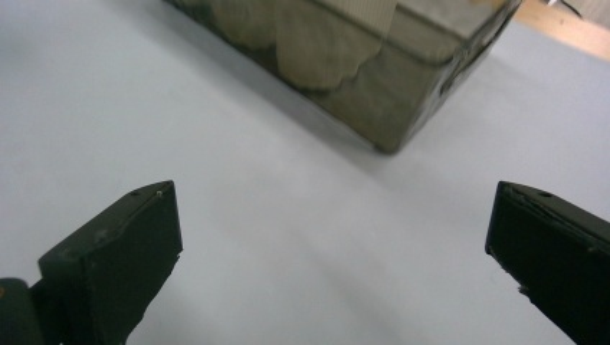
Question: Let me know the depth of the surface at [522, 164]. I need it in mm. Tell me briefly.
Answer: The surface at [522, 164] sits 203 mm from the camera.

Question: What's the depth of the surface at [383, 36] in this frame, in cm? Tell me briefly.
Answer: The z-distance from the camera to the surface at [383, 36] is 14.4 cm.

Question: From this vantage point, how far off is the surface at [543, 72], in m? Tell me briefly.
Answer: The z-distance from the camera to the surface at [543, 72] is 0.248 m.

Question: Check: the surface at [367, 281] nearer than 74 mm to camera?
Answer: no

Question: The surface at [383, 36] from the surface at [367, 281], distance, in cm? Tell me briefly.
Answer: The straight-line distance between the surface at [383, 36] and the surface at [367, 281] is 12.2 cm.

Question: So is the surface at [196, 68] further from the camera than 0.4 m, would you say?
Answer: no

